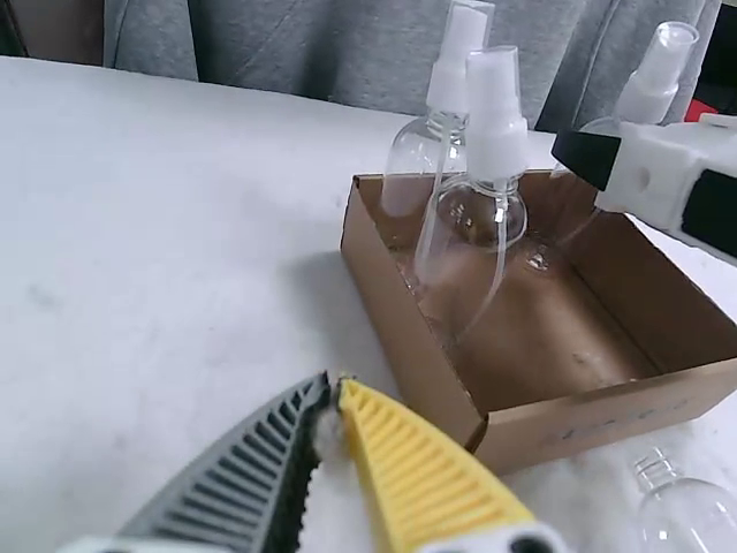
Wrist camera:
[request] How far into the scene is the spot at pixel [128, 296], counting from the camera in m? Leave out the unit.
[reply] 0.262
[request] I'd like to know the distance between the spot at pixel [128, 296] and the spot at pixel [23, 183]. In m, please. Leave out the unit.
[reply] 0.114
[request] Estimate the distance from the camera to the spot at pixel [23, 183]. In m, please. Leave out the unit.
[reply] 0.306
